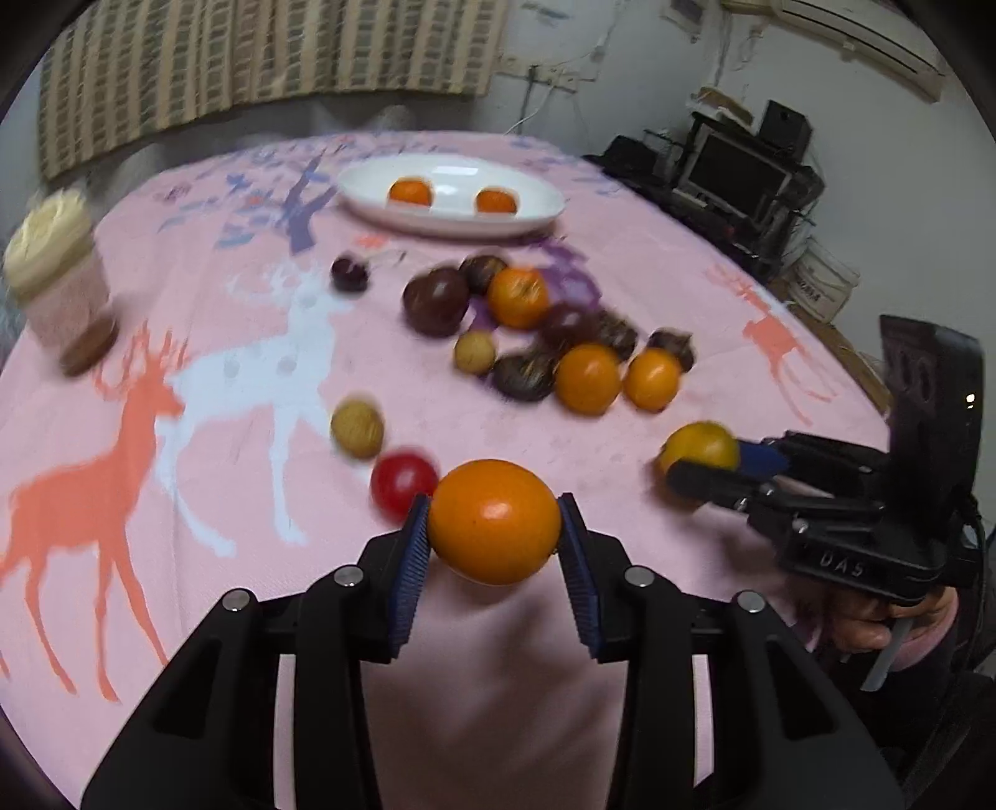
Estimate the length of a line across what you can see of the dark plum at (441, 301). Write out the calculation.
Physical size ≈ 4.1 cm
Edge pixels: (402, 304), (471, 299)
Size in pixels = sqrt((471 - 402)^2 + (304 - 299)^2) = 69 px
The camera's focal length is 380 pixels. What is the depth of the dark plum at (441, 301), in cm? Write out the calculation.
Distance = focal length * physical size / size in pixels = 380 * 4.1 / 69 = 22.6 cm
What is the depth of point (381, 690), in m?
0.104
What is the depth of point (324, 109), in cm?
77.0
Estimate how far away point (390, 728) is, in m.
0.095
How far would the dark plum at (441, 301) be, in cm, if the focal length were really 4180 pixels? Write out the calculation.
Distance = focal length * physical size / size in pixels = 4180 * 4.1 / 69 = 248.4 cm
